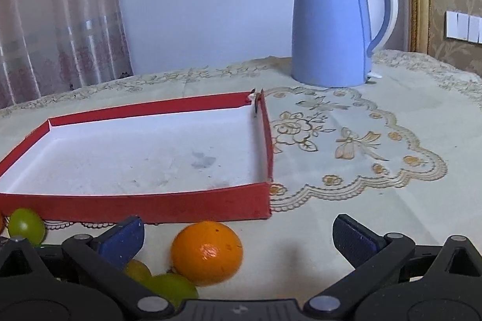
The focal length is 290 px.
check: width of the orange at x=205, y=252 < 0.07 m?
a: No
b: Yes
b
